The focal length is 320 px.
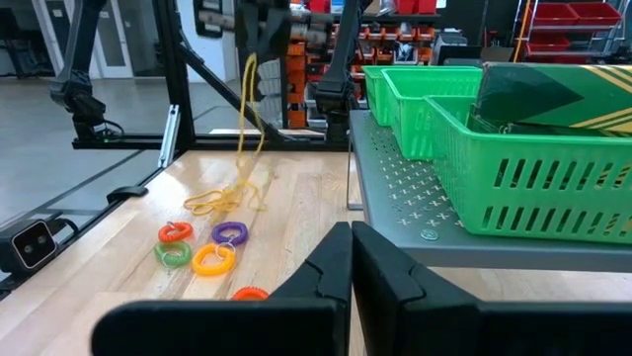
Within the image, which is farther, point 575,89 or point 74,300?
point 74,300

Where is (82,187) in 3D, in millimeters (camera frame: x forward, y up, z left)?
(2522, -75, 1868)

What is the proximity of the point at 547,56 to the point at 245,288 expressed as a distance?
18.709 ft

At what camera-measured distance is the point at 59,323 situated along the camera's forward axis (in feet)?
0.991

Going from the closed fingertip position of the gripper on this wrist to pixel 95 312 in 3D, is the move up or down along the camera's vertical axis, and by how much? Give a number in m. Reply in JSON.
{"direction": "down", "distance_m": 0.116}

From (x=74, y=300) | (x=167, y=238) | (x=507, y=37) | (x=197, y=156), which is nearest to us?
(x=74, y=300)

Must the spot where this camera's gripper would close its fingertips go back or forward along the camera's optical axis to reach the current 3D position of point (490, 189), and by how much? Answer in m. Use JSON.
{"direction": "forward", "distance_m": 0.039}

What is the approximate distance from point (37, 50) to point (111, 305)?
19.847 ft

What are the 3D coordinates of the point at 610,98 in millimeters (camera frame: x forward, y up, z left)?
(138, 35, -128)

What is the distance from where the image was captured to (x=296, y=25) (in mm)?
444

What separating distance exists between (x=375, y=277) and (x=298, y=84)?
9.425 ft

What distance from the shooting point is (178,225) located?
0.437 meters

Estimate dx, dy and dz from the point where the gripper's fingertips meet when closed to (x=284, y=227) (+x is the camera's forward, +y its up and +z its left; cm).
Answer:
(34.9, -5.3, 5.6)

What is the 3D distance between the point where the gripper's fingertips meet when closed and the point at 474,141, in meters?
0.073

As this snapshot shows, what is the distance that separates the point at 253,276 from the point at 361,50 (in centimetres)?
225.0

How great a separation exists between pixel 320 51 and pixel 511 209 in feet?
1.282

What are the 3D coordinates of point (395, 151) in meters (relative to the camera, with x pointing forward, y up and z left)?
(0.290, 0.024, -0.072)

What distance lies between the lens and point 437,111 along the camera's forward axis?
186 millimetres

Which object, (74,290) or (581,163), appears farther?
(74,290)

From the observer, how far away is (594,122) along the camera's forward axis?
0.143 m

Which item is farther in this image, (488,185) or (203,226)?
(203,226)

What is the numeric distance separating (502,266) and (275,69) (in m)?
2.916

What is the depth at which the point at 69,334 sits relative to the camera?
291mm

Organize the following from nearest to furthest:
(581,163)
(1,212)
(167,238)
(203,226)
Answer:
(581,163) → (167,238) → (203,226) → (1,212)

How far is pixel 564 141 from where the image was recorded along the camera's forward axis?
131mm

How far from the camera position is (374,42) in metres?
2.286

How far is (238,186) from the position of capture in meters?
0.574
